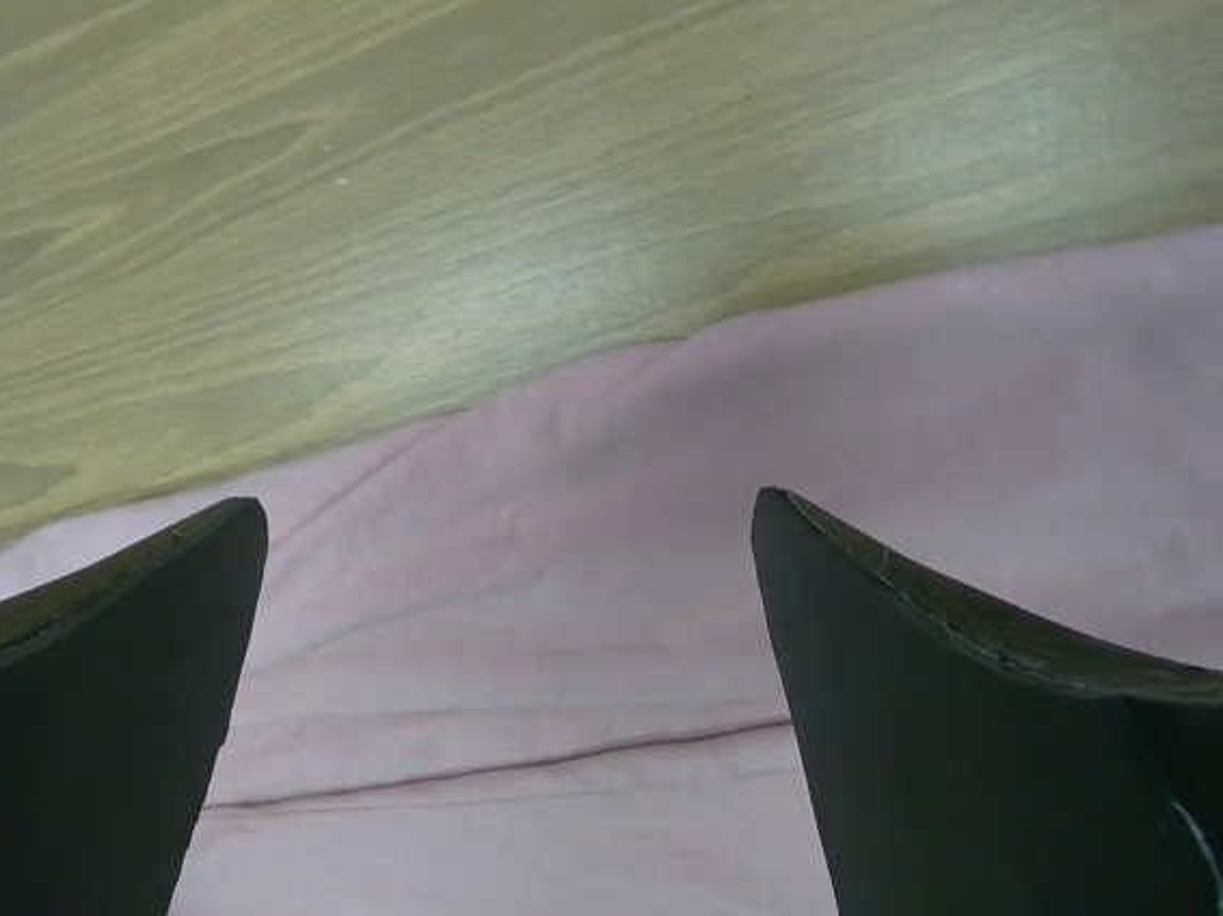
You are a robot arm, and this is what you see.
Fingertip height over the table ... 3.6 in
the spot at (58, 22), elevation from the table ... 0.0 in
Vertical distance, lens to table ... 8.8 in
